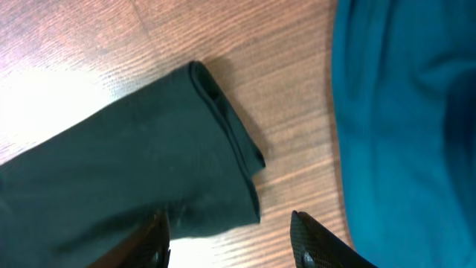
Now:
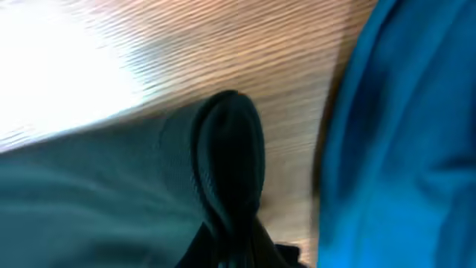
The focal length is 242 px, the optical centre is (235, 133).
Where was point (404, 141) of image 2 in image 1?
[397, 48]
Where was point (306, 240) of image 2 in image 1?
[330, 159]
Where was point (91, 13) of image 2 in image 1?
out of view
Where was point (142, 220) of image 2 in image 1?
[184, 156]
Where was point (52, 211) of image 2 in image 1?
[105, 160]
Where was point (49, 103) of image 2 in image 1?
[107, 60]
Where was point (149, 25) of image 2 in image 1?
out of view
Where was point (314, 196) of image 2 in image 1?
[331, 114]
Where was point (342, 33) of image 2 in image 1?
out of view
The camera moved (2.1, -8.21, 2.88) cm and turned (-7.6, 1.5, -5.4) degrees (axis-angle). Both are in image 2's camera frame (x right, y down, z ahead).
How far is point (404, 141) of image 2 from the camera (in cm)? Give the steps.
Match in image 1: (397, 48)
Lens distortion: small
Without the rotation = (397, 48) rotated by (7.6, -1.5, 5.4) degrees = (405, 28)
Parallax in y = 28 − 141 = -113 px
Pixels from centre = 28 − 133 = -105 px
Depth = (focal length × move down − pixels from centre × move ahead) / parallax = (242 × (-8.21) − (-105) × 2.88) / (-113) = (-1986.82 − (-302.4)) / (-113) = -1684.42 / (-113) = 14.9 cm
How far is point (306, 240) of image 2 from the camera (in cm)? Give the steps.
Match in image 1: (330, 159)
Lens distortion: small
Without the rotation = (330, 159) rotated by (7.6, -1.5, 5.4) degrees = (321, 135)
Parallax in y = 135 − 240 = -105 px
Pixels from centre = 135 − 133 = 2 px
Depth = (focal length × move down − pixels from centre × move ahead) / parallax = (242 × (-8.21) − 2 × 2.88) / (-105) = (-1986.82 − 5.76) / (-105) = -1992.58 / (-105) = 19.0 cm
